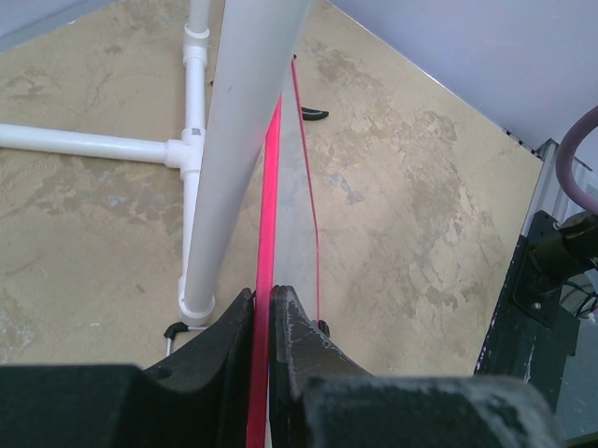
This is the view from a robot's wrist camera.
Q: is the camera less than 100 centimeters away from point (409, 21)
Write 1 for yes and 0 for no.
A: 1
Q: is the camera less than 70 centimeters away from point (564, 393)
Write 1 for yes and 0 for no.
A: 1
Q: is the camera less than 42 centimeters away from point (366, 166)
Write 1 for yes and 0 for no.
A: 0
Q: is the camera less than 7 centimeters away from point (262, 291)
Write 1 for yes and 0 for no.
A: 0
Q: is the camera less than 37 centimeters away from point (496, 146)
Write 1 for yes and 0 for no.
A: 0
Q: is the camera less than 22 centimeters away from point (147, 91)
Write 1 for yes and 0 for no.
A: 0
